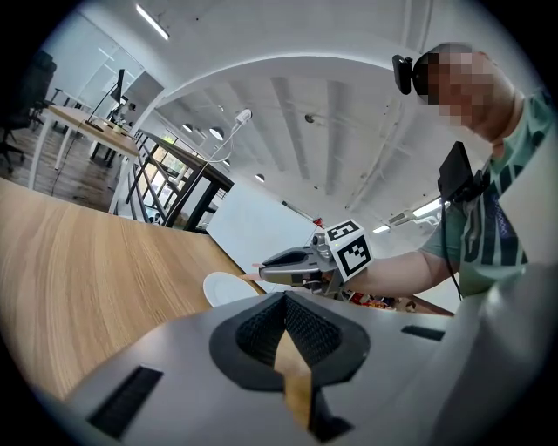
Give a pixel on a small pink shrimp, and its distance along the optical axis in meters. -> I can't answer that: there isn't a small pink shrimp in the photo.
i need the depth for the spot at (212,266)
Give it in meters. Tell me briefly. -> 0.34 m from the camera.
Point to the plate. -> (225,287)
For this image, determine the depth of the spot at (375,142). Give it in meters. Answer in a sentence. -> The spot at (375,142) sits about 2.23 m away.
